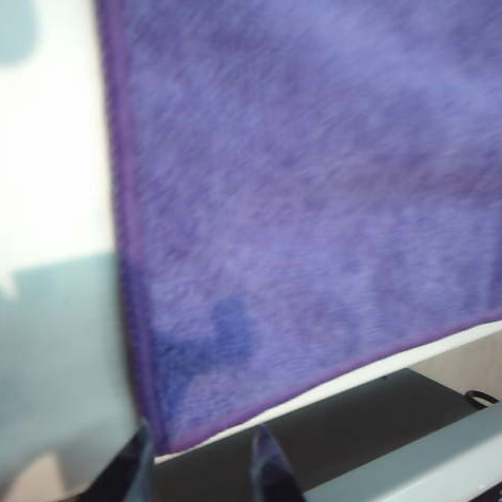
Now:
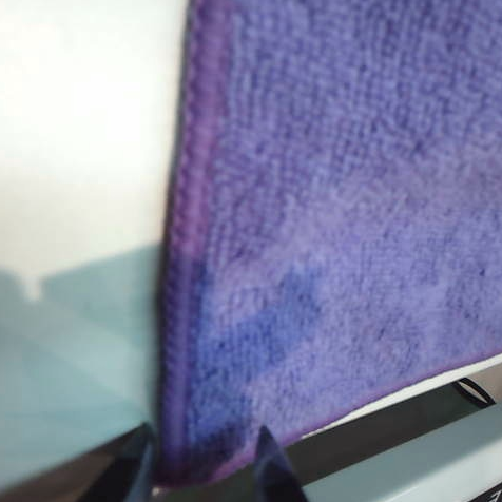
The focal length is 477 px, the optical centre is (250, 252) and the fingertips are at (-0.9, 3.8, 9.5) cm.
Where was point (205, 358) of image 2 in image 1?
[162, 336]
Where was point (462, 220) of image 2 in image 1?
[363, 217]
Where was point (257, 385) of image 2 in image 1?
[213, 360]
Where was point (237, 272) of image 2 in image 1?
[175, 266]
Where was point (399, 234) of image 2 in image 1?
[310, 231]
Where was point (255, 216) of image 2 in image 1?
[179, 221]
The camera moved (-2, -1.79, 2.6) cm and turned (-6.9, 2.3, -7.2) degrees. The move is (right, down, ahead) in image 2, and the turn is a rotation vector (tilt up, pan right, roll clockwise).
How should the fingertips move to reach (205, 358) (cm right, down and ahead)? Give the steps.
In image 1: (162, 336)
Lens distortion: small
With the camera's turn undone = (162, 336) rotated by (6.9, -2.3, 7.2) degrees = (137, 266)
Disparity in y = 266 - 358 = -92 px
Pixels from centre = 266 - 252 = 14 px
Depth = (focal length · move down - pixels from centre · move ahead) / disparity = (477 · (-1.79) - 14 · 2.6) / (-92) = (-853.83 - 36.4) / (-92) = -890.23 / (-92) = 9.7 cm
Right of the camera = (x - centre x) · depth / focal length = (205 - 250) · 9.7 / 477 = -0.9 cm
Down from the camera = (y - centre y) · depth / focal length = (358 - 252) · 9.7 / 477 = 2.2 cm
From the fingertips = (right, down, depth) - fingertips = (-0.9, 2.2, 9.7) - (-0.9, 3.8, 9.5) = (0.0, -1.6, 0.2) cm
Would closing now pinch that exact spot? maybe
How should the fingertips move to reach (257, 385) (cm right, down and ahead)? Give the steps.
In image 1: (213, 360)
Lens distortion: small
With the camera's turn undone = (213, 360) rotated by (6.9, -2.3, 7.2) degrees = (185, 295)
Disparity in y = 295 - 385 = -90 px
Pixels from centre = 295 - 252 = 43 px
Depth = (focal length · move down - pixels from centre · move ahead) / disparity = (477 · (-1.79) - 43 · 2.6) / (-90) = (-853.83 - 111.8) / (-90) = -965.63 / (-90) = 10.7 cm
Right of the camera = (x - centre x) · depth / focal length = (257 - 250) · 10.7 / 477 = 0.2 cm
Down from the camera = (y - centre y) · depth / focal length = (385 - 252) · 10.7 / 477 = 3.0 cm
From the fingertips = (right, down, depth) - fingertips = (0.2, 3.0, 10.7) - (-0.9, 3.8, 9.5) = (1.1, -0.8, 1.2) cm
Would closing now pinch that exact spot? maybe
